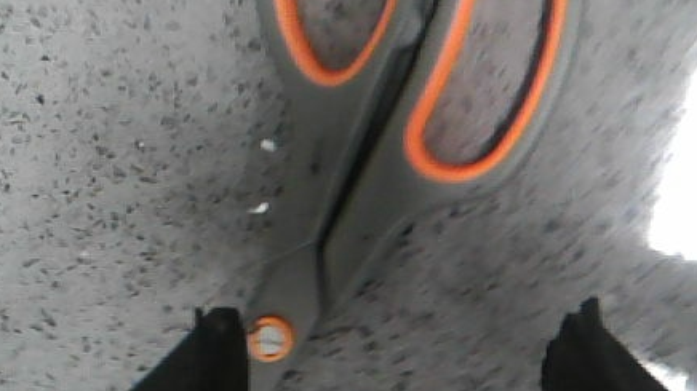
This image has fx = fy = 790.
Q1. Hey, is the scissors handle @ <405, 182> within 4.4 cm of your fingertips right now? Write 1 for yes and 0 for no.
A1. 0

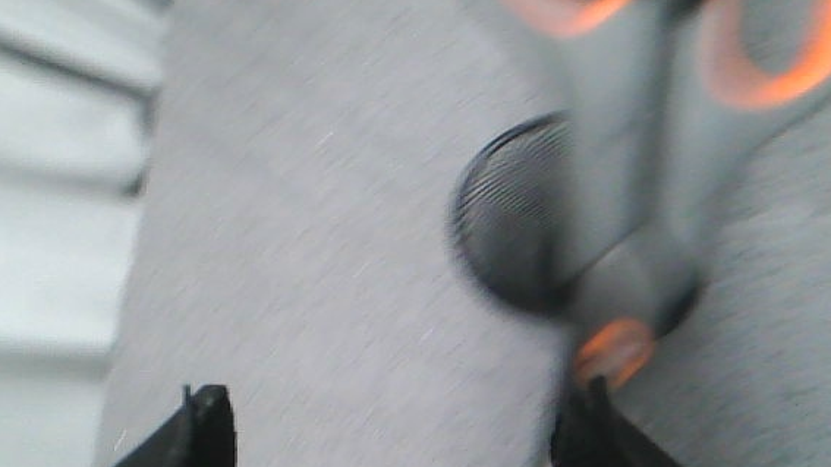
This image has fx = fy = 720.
Q2. Hey, is the scissors @ <671, 103> within 30 cm of your fingertips right now? Write 1 for yes and 0 for no.
A2. 1

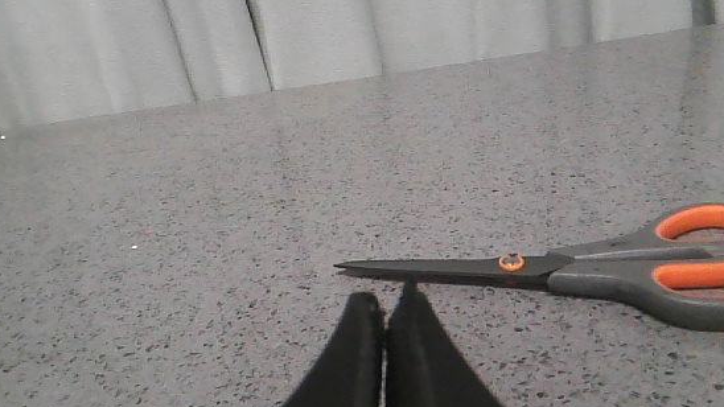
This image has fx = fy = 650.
Q3. Hey, is the scissors handle @ <654, 286> within 32 cm of your fingertips right now? Write 1 for yes and 0 for no.
A3. 1

